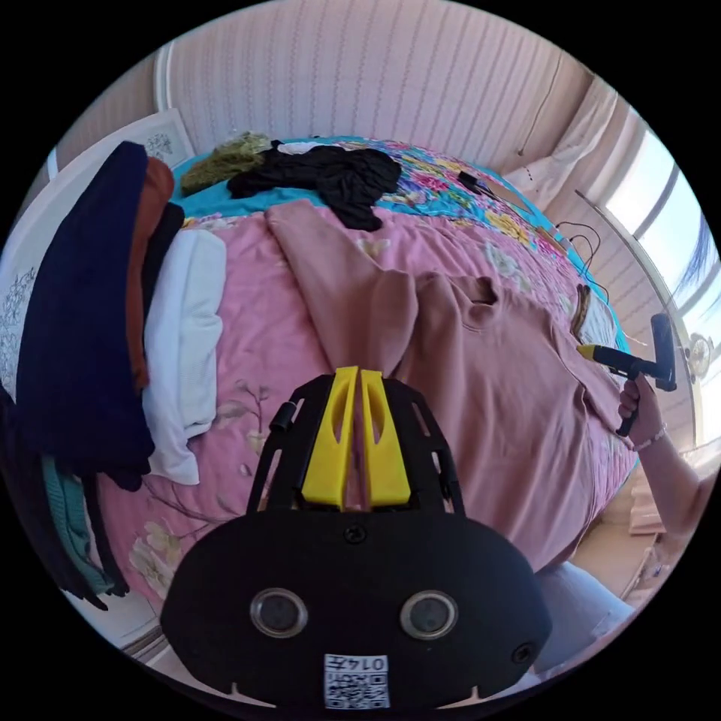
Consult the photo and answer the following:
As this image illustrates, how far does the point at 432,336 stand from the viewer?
11.44 inches

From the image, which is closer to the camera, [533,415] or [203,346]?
[203,346]

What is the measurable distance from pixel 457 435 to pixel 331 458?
0.878 feet

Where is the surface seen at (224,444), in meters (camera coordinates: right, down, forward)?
(-0.179, 0.097, 0.225)

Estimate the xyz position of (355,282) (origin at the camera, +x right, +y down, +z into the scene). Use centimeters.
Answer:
(-1.5, -14.6, 34.4)

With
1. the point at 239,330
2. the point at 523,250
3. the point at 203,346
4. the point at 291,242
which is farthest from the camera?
the point at 523,250

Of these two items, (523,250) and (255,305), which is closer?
(255,305)

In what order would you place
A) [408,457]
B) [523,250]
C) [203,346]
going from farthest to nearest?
[523,250] → [203,346] → [408,457]

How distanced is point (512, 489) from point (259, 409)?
1.275 feet

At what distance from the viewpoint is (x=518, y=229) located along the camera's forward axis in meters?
0.630

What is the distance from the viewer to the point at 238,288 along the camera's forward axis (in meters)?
0.313

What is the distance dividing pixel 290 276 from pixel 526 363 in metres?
0.469

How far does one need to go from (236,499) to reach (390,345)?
0.283 meters

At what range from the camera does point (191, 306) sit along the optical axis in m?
0.216

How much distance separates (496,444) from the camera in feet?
0.907

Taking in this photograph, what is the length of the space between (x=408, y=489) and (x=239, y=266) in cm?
43.3

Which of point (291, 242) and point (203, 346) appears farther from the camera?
point (291, 242)

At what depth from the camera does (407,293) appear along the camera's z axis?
301 millimetres

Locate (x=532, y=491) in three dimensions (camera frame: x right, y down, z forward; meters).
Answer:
(0.278, 0.203, 0.243)

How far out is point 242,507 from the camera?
20.0cm

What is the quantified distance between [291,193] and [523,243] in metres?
0.822

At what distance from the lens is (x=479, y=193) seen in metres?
0.695

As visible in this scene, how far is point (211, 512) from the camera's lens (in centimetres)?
18.8
